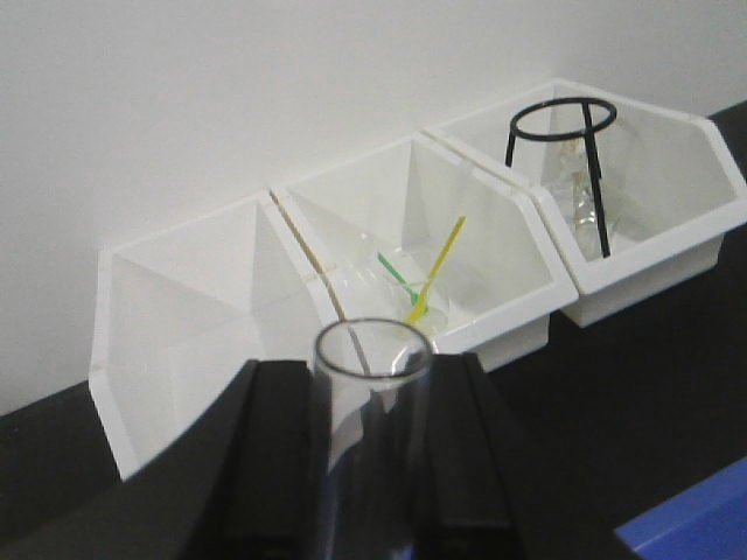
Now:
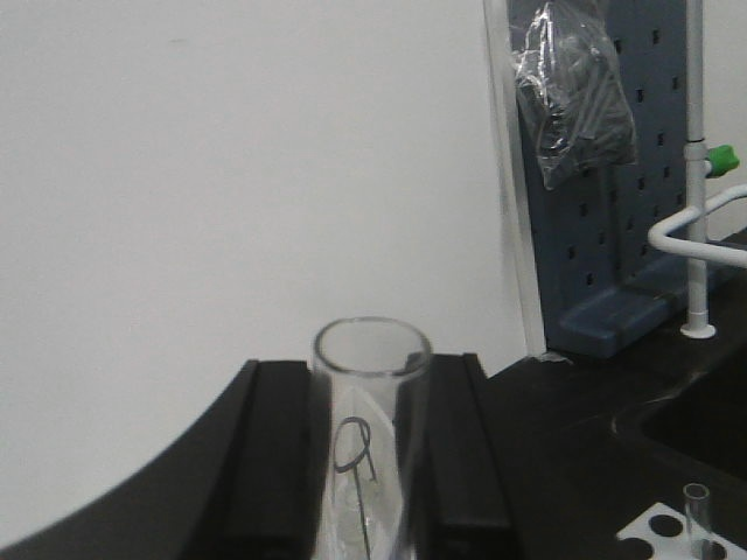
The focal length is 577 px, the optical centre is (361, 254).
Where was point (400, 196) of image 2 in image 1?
out of view
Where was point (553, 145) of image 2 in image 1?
out of view
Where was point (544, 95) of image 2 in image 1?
out of view
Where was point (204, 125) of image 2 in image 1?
out of view
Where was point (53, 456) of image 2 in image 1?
[240, 120]
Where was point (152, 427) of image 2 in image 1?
[339, 106]
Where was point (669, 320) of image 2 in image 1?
out of view
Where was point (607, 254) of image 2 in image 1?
out of view
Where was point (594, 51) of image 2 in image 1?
out of view
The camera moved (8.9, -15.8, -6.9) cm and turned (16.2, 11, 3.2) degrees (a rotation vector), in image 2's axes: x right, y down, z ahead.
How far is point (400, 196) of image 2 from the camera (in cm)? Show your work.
Match in image 1: out of view, so can't triangulate
Estimated depth ~ 72.4 cm
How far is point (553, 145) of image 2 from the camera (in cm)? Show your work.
Match in image 1: out of view, so can't triangulate
Estimated depth ~ 73.8 cm
